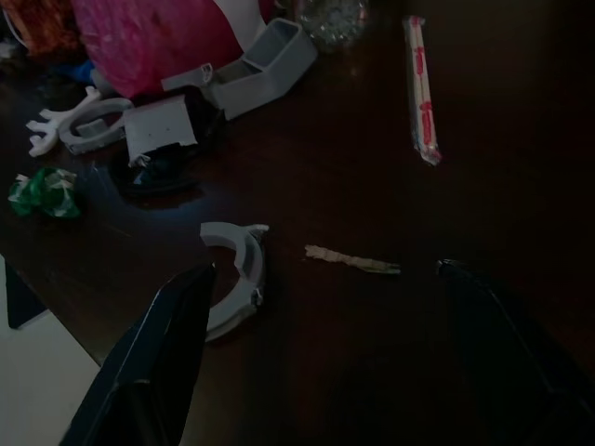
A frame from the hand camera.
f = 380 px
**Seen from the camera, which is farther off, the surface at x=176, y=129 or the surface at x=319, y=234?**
The surface at x=176, y=129 is further.

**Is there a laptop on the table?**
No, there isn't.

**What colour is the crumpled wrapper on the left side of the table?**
The crumpled wrapper is green.

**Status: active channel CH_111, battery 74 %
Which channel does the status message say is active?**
The active channel is CH_111.

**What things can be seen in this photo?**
A dark table holds a curved grey part, a thin twisted scrap, a long wrapped stick, a crumpled wrapper, some grey and white plastic parts and a bright plastic bag, with dark gripper fingers at the edge.

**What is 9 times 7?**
It is 63.

